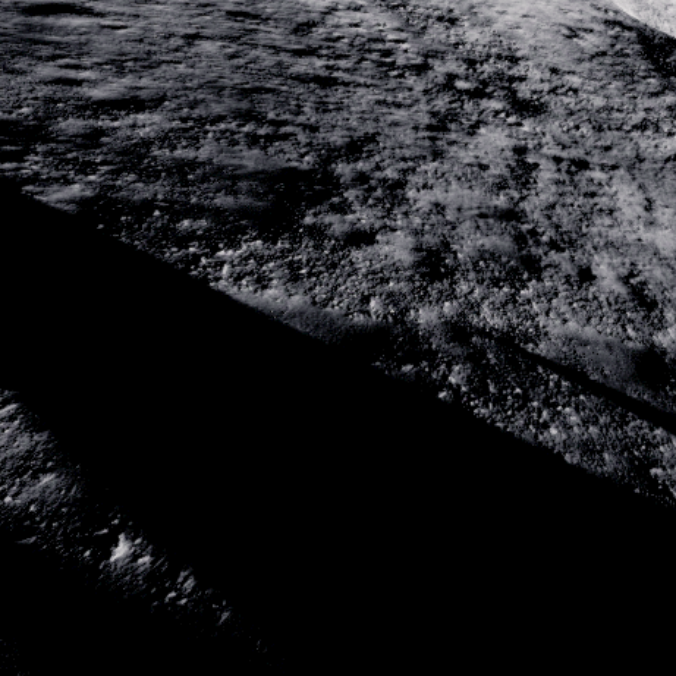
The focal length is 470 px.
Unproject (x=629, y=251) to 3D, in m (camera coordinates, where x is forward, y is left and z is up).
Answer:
(9.54, -6.01, 1.77)

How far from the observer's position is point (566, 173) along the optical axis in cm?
1250

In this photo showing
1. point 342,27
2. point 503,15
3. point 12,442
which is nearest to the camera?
point 12,442

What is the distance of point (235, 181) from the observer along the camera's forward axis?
6864mm

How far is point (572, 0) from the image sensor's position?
31.7 m

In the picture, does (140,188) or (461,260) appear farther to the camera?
(461,260)

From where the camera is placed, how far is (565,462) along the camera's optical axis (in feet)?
12.2

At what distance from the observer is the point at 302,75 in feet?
40.1

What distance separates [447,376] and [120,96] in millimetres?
7542

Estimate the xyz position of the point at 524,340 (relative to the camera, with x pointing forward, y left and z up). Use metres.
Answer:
(5.54, -2.23, -0.04)

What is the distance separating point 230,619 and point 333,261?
13.9ft

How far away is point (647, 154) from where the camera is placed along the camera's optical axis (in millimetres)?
16624

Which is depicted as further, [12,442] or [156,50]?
[156,50]

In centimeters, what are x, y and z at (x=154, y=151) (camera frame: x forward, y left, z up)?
(704, 265, 269)

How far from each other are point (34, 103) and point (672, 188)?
54.6ft

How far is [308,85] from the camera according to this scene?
11653 mm

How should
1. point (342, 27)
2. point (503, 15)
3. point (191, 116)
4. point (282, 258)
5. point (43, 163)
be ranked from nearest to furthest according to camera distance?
point (282, 258)
point (43, 163)
point (191, 116)
point (342, 27)
point (503, 15)

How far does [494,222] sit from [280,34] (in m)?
10.1

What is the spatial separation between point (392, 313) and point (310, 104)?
7.31 metres

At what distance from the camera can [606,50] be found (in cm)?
2553

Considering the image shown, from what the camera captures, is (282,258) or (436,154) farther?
(436,154)

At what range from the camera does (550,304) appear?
655 cm

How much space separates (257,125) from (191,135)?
1.52 m
